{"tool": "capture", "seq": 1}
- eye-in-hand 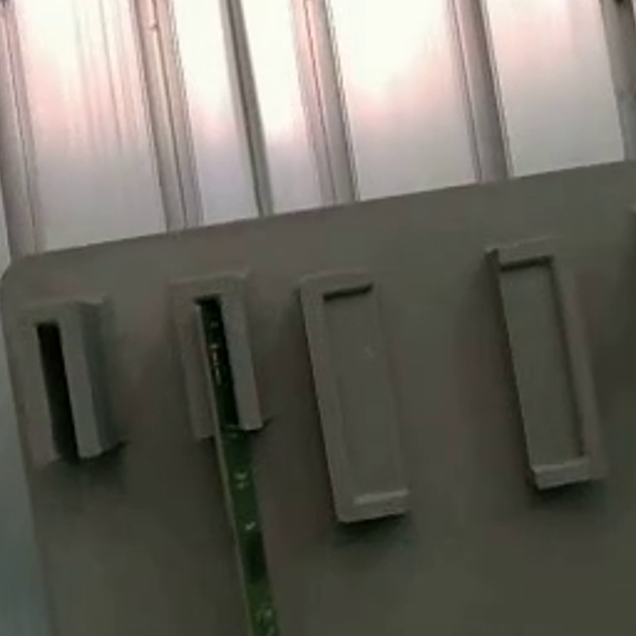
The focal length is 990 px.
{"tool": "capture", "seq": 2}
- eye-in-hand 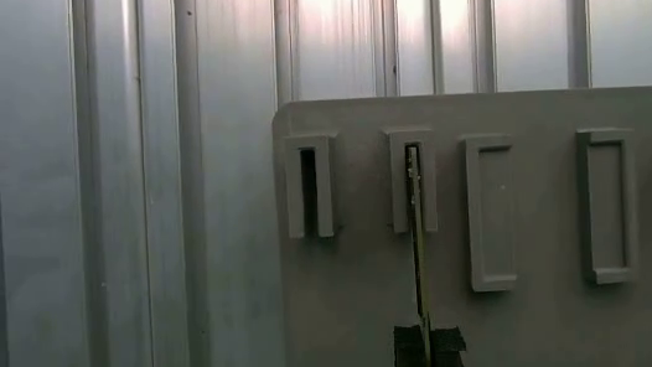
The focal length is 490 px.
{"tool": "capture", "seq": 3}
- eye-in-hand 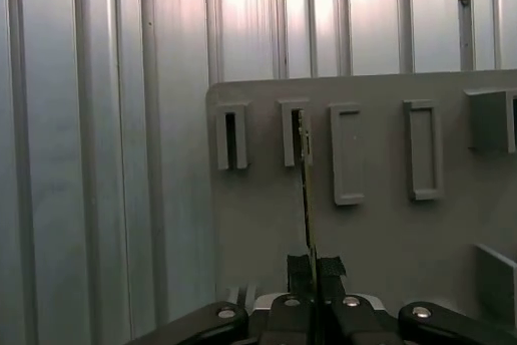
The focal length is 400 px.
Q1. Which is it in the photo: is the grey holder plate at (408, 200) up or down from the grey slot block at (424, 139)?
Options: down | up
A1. down

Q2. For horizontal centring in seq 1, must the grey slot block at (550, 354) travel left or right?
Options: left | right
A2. left

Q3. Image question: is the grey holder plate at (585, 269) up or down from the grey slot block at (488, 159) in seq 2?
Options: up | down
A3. down

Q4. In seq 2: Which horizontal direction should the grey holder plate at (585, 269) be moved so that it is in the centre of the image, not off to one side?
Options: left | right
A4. left

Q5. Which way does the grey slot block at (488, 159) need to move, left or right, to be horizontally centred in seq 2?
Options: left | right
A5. left

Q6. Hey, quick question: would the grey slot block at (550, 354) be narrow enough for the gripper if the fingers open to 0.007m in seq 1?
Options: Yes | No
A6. No

